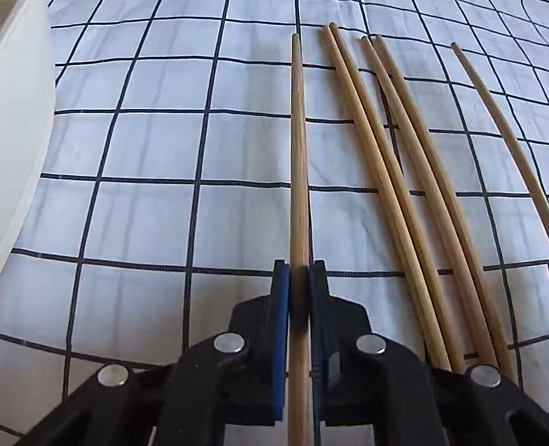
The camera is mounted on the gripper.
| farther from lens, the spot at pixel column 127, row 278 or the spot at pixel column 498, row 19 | The spot at pixel column 498, row 19 |
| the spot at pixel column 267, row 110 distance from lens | 17.4 centimetres |
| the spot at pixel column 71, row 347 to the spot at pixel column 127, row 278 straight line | 3.7 centimetres |
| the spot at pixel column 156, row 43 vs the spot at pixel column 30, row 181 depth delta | 5.9 centimetres |
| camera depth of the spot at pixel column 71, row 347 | 12.2 centimetres |
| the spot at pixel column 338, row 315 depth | 9.5 centimetres |
